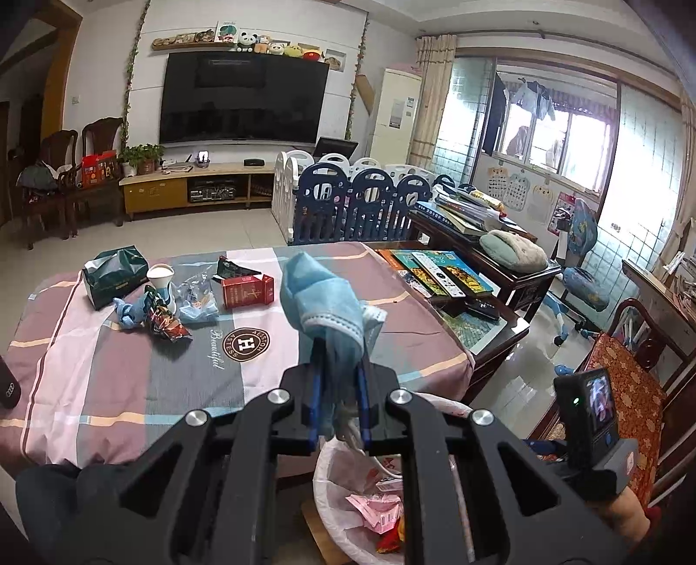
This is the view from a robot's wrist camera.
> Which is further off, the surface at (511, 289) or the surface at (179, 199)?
the surface at (179, 199)
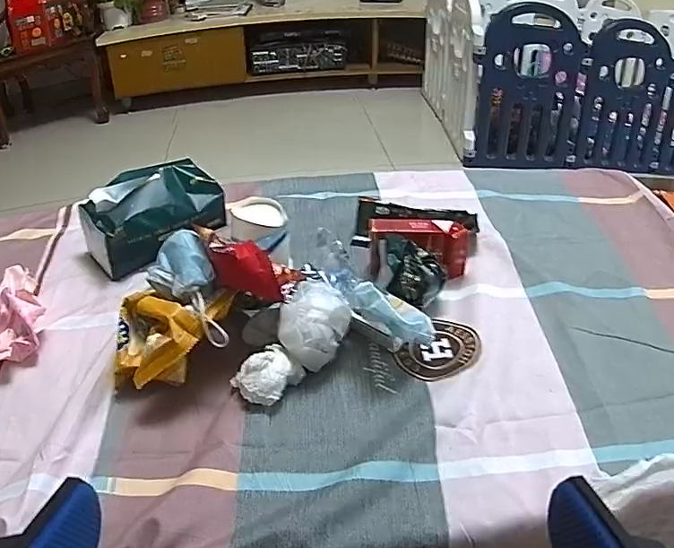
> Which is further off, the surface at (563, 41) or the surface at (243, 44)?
the surface at (243, 44)
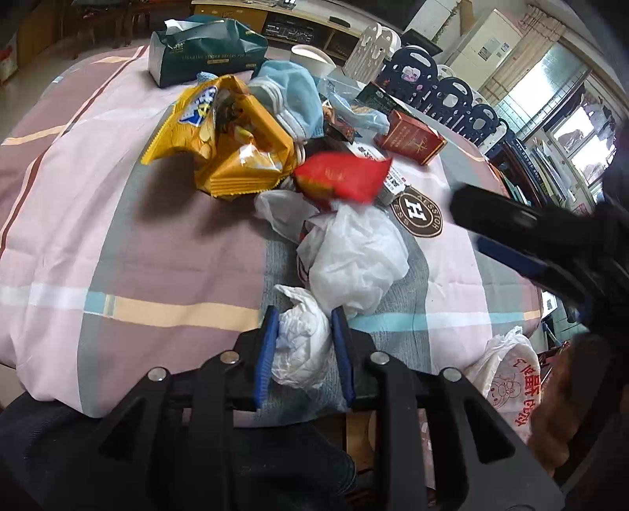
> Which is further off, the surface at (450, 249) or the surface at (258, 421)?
the surface at (450, 249)
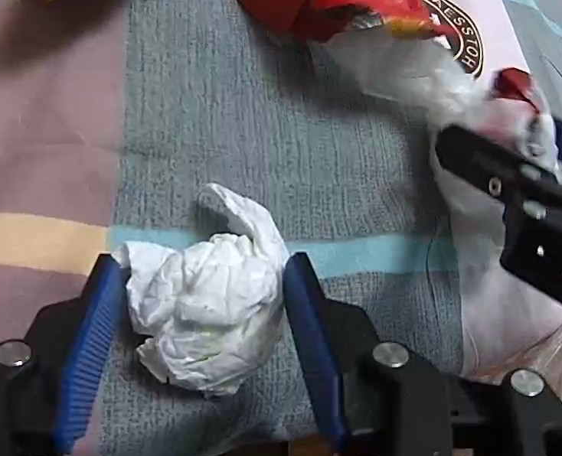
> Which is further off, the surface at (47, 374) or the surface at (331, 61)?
the surface at (331, 61)
